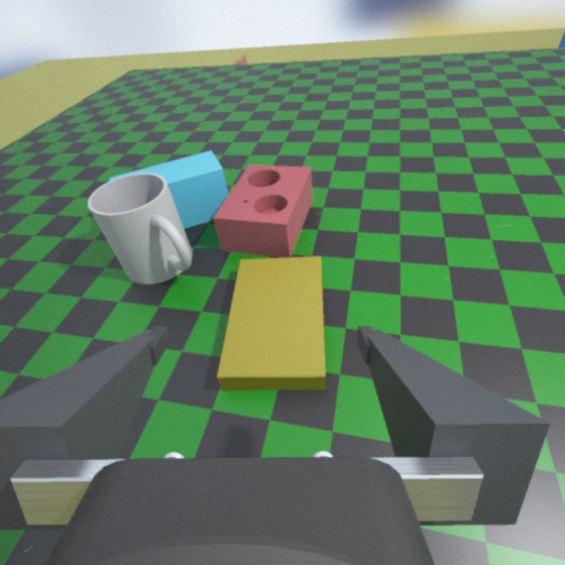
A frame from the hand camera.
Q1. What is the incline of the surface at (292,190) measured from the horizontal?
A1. 0°

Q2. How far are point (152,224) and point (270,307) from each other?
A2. 5.1 in

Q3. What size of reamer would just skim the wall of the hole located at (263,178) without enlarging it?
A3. 1.5 in

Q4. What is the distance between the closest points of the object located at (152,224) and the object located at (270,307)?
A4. 1.7 in

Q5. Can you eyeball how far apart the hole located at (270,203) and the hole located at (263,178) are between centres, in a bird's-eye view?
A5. 2.1 in

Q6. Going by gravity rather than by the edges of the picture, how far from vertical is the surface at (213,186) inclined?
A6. 0°

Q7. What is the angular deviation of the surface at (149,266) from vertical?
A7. 0°

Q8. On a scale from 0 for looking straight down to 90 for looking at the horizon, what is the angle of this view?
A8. 45°

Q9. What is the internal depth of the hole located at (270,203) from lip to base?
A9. 0.7 in

